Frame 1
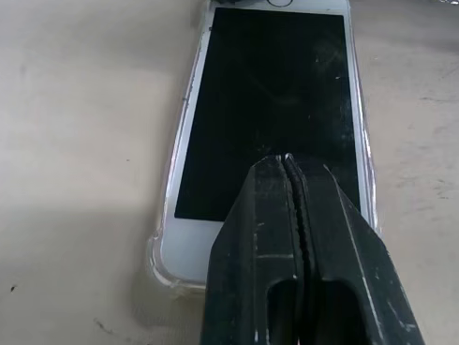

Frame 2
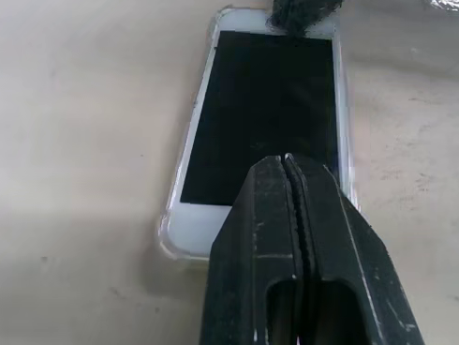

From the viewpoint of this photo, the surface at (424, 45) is 16.4 centimeters away.
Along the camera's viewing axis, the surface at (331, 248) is 6.1 centimeters out.
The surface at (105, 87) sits 15.6 centimeters from the camera.
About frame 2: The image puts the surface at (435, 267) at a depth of 10.9 centimeters.
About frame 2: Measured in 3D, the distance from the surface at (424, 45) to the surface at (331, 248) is 14.7 centimeters.
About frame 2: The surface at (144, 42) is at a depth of 16.9 centimeters.
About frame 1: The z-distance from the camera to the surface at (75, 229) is 10.9 centimeters.
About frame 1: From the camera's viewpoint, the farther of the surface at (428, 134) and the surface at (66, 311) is the surface at (428, 134).
